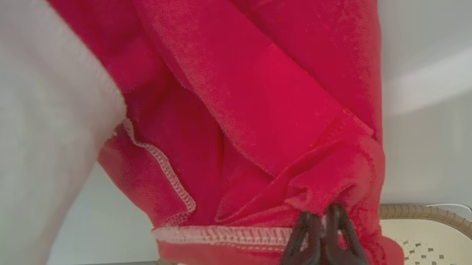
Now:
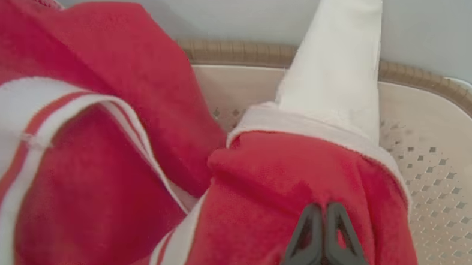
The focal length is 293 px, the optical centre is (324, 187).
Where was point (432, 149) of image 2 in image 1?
[442, 256]
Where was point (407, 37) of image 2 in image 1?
[403, 180]
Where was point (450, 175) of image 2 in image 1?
out of view
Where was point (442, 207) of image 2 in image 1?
out of view
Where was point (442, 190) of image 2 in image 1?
out of view
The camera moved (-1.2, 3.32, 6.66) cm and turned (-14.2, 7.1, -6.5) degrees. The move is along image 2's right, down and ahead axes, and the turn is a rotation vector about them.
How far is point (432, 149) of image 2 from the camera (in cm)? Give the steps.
Match in image 1: (442, 256)
Lens distortion: small
With the camera's turn undone = (442, 256) rotated by (14.2, -7.1, 6.5) degrees = (395, 191)
Disparity in y = 191 - 149 = 42 px
Pixels from centre = 191 - 187 = 4 px
Depth = (focal length * move down - pixels from centre * move ahead) / disparity = (293 * 3.32 - 4 * 6.66) / 42 = (972.76 - 26.64) / 42 = 946.12 / 42 = 22.5 cm
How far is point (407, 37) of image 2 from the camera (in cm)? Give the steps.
Match in image 1: (403, 180)
Lens distortion: small
With the camera's turn undone = (403, 180) rotated by (14.2, -7.1, 6.5) degrees = (371, 114)
Disparity in y = 114 - 37 = 77 px
Pixels from centre = 114 - 187 = -73 px
Depth = (focal length * move down - pixels from centre * move ahead) / disparity = (293 * 3.32 - (-73) * 6.66) / 77 = (972.76 - (-486.18)) / 77 = 1458.94 / 77 = 18.9 cm
